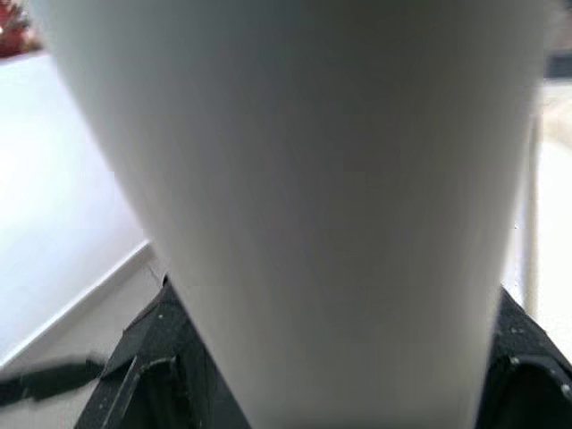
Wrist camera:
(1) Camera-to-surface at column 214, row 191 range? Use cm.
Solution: 5.0 centimetres
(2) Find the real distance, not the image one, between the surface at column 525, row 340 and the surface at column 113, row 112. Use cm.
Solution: 7.7 centimetres
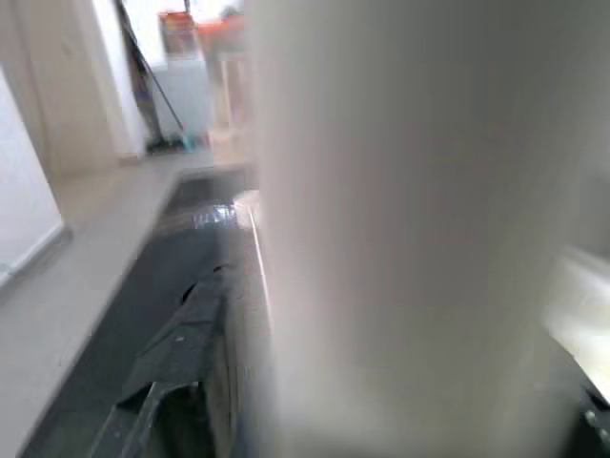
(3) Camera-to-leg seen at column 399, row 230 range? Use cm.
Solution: 5.6 centimetres
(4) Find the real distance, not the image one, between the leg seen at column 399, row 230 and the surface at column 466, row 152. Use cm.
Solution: 1.4 centimetres
